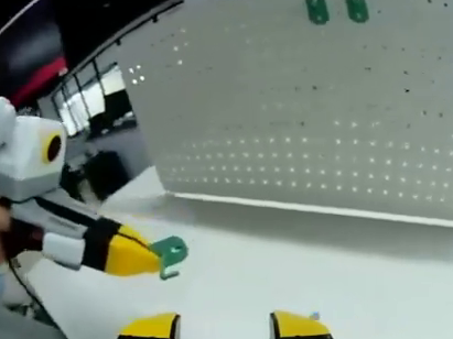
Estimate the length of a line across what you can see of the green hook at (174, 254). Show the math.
Actual size ~ 2.5 cm
Edges: (160, 260), (188, 250)
Size in the image = sqrt((188 - 160)**2 + (260 - 250)**2) = 30 px
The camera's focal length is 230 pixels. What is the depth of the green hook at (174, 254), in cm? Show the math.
Distance = focal length * actual size / size in the image = 230 * 2.5 / 30 = 19.2 cm
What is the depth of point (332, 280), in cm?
26.1
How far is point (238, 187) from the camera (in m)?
0.438
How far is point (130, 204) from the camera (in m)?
0.587
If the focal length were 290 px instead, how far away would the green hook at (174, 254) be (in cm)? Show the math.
Distance = focal length * actual size / size in the image = 290 * 2.5 / 30 = 24.2 cm
